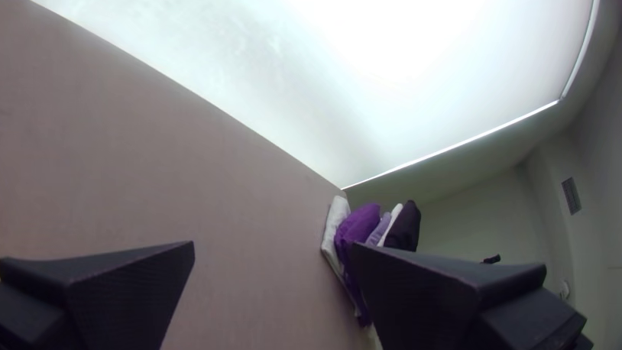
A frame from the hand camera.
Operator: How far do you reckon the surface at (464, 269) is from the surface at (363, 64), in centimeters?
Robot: It comes to 59.1 centimeters.
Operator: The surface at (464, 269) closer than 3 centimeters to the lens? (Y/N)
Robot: N.
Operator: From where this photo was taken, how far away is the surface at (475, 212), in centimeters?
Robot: The surface at (475, 212) sits about 169.2 centimeters away.
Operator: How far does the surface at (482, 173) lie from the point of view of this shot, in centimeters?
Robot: Close to 152.5 centimeters.
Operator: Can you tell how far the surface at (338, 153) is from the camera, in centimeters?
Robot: Depth: 90.1 centimeters.
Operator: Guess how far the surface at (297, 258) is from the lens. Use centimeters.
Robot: The surface at (297, 258) sits about 45.3 centimeters away.
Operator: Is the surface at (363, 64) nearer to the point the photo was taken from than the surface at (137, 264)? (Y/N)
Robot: N.
